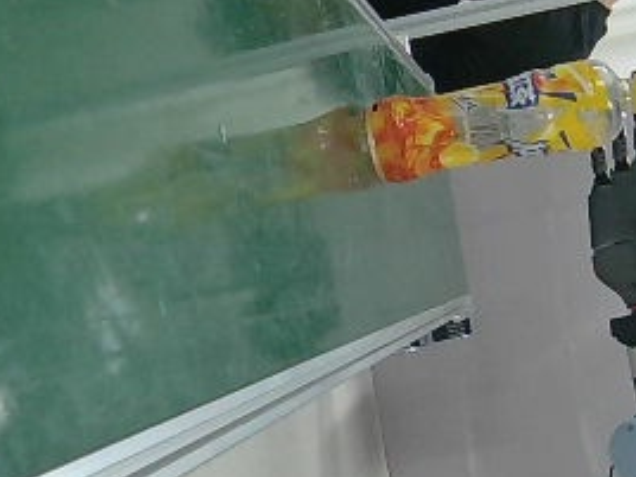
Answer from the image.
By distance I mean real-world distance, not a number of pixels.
- Now find how far pixel (x=613, y=195) is from pixel (x=41, y=79). Roughly is fine. Use a full sentence.
- In the real scene, pixel (x=41, y=79) and pixel (x=613, y=195) are separated by 3 ft, point to point.
